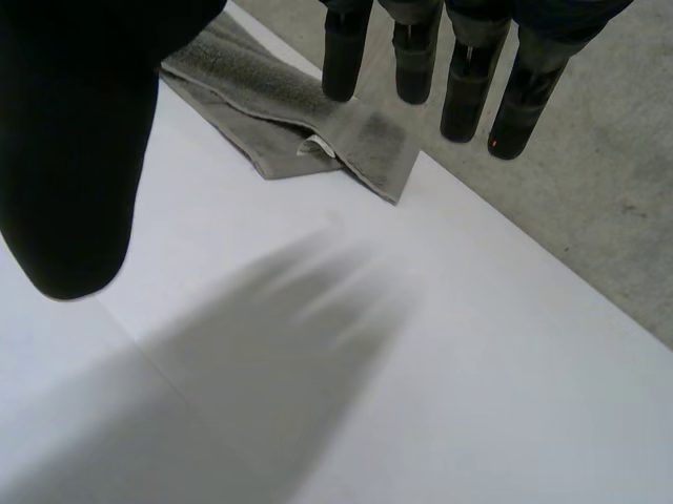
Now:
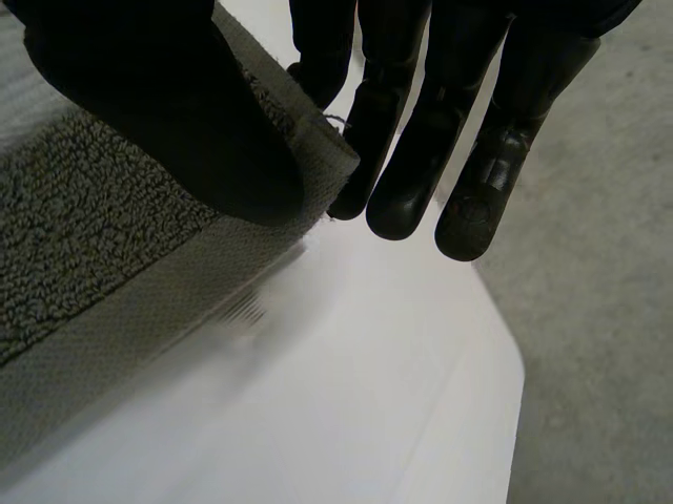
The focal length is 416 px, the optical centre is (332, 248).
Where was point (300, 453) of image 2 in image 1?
out of view
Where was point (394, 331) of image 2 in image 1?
[595, 404]
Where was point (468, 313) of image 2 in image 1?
[638, 355]
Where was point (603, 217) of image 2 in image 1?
out of view
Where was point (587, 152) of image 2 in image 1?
out of view
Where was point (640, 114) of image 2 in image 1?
out of view
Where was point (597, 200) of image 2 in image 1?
out of view
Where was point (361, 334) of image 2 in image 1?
[573, 420]
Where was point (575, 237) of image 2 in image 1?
out of view
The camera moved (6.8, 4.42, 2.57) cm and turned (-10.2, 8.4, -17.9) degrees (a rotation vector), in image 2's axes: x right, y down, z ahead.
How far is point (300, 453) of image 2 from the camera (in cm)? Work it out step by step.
Match in image 1: out of view, so can't triangulate
Estimated depth ≈ 22.2 cm
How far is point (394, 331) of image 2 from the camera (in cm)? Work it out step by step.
Match in image 1: (595, 404)
Lens distortion: small
Without the rotation = (595, 404) rotated by (10.2, -8.4, 17.9) degrees = (464, 372)
Parallax in x = 464 - 394 = 70 px
Pixels from centre = 464 - 332 = 132 px
Depth = (focal length * move right - pixels from centre * move ahead) / parallax = (416 * 6.8 - 132 * 2.57) / 70 = (2828.8 - 339.24) / 70 = 2489.56 / 70 = 35.6 cm
